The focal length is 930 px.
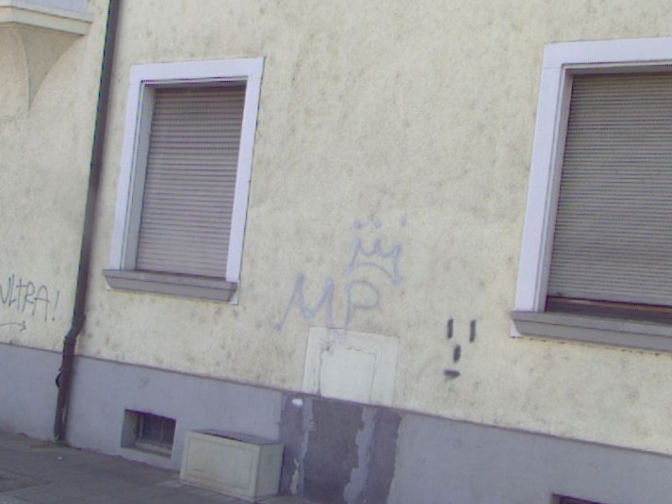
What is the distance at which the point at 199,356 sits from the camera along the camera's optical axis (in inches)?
323

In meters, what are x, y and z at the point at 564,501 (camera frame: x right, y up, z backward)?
(1.65, -1.74, -6.69)

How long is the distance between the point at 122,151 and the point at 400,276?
3203mm

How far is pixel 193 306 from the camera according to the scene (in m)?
8.34

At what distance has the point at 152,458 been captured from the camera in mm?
8241

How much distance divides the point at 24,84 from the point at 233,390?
13.0 ft

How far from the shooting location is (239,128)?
849 cm

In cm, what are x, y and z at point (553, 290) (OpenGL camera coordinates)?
(160, -28, -696)

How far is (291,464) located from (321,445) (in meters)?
0.34

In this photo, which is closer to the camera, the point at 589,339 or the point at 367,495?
the point at 589,339

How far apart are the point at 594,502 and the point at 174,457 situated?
144 inches

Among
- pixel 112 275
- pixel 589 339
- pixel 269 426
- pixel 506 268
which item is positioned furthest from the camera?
pixel 112 275

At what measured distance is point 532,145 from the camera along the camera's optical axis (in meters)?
7.01

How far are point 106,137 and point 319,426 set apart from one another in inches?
140

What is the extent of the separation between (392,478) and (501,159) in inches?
97.6

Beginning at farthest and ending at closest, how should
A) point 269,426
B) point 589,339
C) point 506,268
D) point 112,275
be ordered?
point 112,275 → point 269,426 → point 506,268 → point 589,339

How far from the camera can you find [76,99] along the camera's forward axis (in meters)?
9.33

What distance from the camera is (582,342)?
6587 mm

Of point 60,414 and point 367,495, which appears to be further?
point 60,414

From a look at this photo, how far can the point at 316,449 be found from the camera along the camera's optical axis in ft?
24.5

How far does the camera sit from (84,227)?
901 cm

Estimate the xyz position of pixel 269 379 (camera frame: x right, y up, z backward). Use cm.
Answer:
(-57, -105, -786)

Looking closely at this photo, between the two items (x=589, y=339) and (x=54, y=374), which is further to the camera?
(x=54, y=374)
